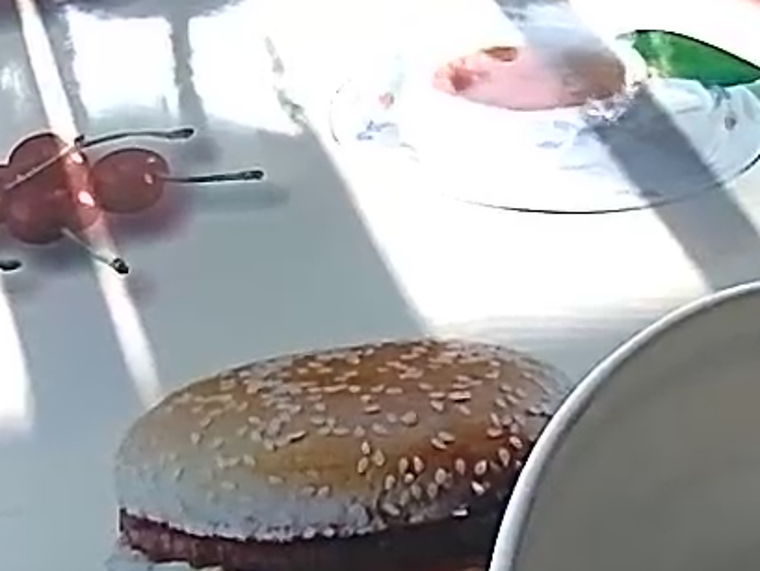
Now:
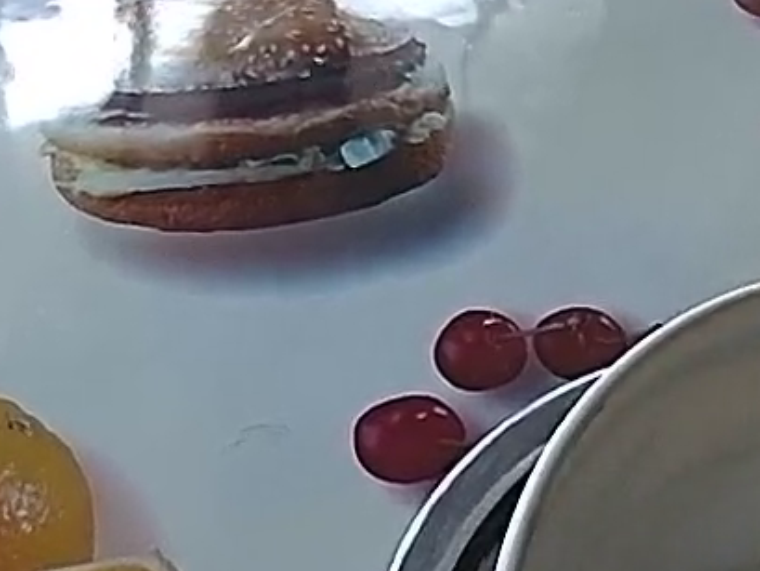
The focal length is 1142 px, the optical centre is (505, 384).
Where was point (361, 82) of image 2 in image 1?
hidden
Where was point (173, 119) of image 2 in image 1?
out of view
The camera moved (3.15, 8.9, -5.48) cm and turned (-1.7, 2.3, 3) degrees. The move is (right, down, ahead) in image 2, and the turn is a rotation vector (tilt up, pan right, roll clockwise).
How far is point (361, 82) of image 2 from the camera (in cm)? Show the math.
Same point in image 1: hidden, so can't triangulate
Depth ≈ 25.8 cm
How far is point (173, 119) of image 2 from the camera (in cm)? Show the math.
Same point in image 1: out of view, so can't triangulate
Depth ≈ 24.1 cm
